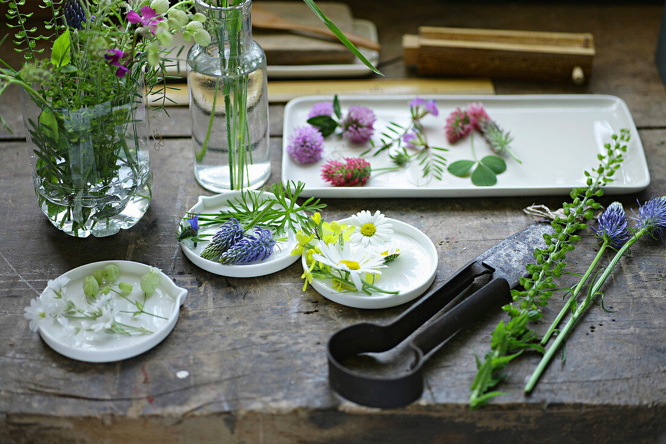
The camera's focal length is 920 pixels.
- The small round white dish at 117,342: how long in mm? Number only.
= 92
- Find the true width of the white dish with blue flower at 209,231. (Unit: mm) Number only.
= 79
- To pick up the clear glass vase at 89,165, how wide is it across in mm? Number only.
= 81
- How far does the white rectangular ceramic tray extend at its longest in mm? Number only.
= 287
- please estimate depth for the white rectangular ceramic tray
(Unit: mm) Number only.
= 772
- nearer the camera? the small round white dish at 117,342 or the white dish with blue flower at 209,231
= small round white dish
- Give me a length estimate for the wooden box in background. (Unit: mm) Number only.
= 175
